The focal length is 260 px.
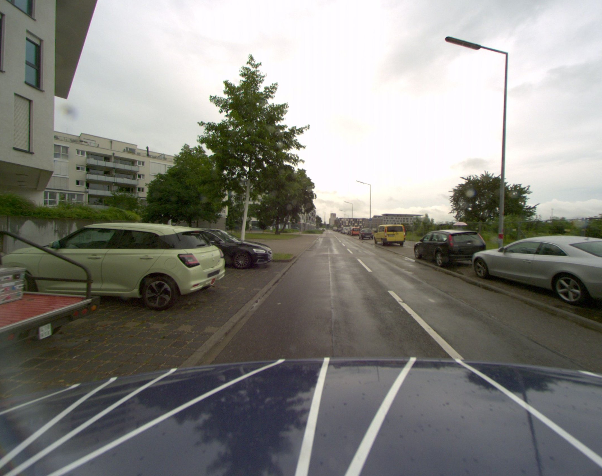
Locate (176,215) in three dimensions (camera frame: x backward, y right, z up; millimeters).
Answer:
(-48551, -22001, 4024)

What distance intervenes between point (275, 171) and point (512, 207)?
41383mm

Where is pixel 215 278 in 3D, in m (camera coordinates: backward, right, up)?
(-5.76, -1.80, -0.87)

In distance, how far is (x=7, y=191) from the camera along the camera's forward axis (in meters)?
20.0

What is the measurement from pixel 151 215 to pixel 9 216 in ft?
117

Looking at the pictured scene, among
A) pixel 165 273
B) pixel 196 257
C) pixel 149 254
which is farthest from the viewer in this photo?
pixel 149 254

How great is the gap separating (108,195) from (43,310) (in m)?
59.6

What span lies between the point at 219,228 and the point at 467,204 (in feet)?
176

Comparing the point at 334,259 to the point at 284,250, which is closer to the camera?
the point at 334,259

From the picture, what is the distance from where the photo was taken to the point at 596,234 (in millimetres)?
16004

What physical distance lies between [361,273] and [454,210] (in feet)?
150

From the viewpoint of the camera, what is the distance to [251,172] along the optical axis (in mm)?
11845

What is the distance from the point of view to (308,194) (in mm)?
44145

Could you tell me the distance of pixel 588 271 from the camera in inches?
178

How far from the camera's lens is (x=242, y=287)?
725 cm

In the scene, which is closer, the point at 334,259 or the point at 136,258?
the point at 136,258

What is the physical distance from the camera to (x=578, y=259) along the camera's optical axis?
4.76 m

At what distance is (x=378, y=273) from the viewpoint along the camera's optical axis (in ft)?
29.6

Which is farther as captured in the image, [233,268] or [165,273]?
[233,268]

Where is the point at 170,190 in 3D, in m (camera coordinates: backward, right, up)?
(-38.92, -18.50, 6.84)

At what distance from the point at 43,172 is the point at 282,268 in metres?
12.0

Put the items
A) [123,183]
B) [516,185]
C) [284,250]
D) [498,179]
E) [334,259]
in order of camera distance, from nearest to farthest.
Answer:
[334,259], [284,250], [498,179], [516,185], [123,183]

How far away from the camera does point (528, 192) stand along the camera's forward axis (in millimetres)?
39047
